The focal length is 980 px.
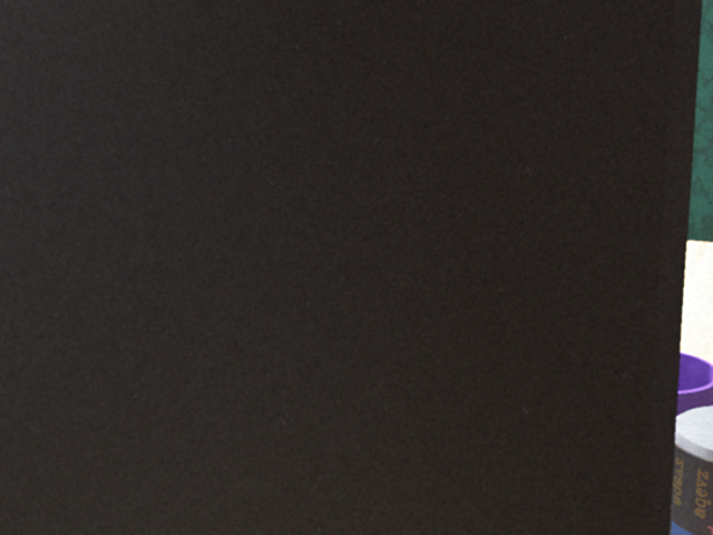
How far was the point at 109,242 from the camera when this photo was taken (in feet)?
1.038

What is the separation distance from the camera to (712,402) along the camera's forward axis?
2.115 ft

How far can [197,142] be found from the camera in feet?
1.014

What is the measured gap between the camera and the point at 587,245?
0.324 m

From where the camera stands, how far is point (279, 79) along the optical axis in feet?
1.001

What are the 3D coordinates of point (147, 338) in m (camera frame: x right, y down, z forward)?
(-0.070, 0.024, 0.326)

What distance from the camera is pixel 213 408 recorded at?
33.3 centimetres

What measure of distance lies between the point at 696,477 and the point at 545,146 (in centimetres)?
29.6

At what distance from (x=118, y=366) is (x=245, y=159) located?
0.082 meters

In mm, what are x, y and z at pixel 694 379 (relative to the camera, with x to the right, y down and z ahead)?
(235, 78, 687)

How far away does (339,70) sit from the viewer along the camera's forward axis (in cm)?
30.5

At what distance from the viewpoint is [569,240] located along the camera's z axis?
323 mm

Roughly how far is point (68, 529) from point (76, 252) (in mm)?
101

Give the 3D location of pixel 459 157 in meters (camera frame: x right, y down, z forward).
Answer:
(0.033, -0.035, 0.314)

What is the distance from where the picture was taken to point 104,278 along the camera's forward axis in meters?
0.319
